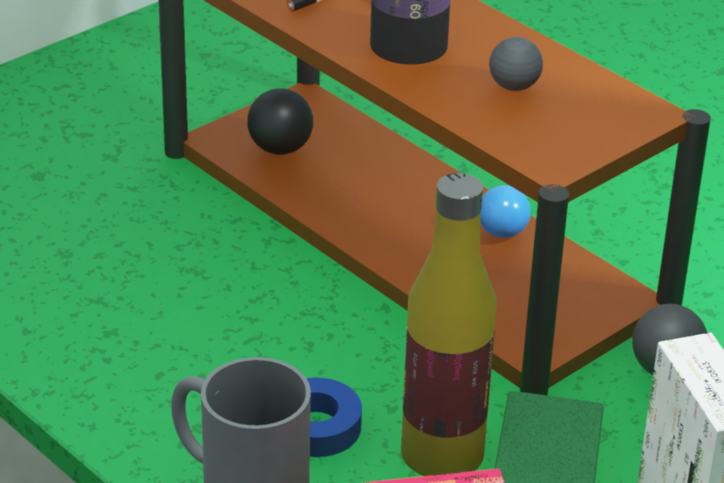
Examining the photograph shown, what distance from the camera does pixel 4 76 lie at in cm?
180.2

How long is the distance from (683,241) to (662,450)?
28.3 cm

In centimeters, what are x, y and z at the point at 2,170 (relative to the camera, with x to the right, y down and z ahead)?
(-30.9, -6.1, 167.8)

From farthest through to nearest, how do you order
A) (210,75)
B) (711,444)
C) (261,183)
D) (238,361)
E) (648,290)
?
1. (210,75)
2. (261,183)
3. (648,290)
4. (238,361)
5. (711,444)

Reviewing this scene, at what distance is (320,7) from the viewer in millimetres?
1544

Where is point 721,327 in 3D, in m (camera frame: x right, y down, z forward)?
(0.281, 0.067, 1.526)

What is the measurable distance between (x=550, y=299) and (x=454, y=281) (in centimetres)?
12.4

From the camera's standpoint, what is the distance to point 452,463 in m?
1.369

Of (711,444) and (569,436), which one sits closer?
(711,444)

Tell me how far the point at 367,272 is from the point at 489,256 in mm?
99

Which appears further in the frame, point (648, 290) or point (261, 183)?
point (261, 183)

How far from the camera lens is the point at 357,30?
1517mm

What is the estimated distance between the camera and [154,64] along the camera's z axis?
182.6 centimetres

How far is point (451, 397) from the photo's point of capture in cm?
133.3

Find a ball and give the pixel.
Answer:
(280,121)

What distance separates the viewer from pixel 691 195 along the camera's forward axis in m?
1.456

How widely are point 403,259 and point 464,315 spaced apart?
0.270 meters

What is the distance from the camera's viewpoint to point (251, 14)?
153.7 cm
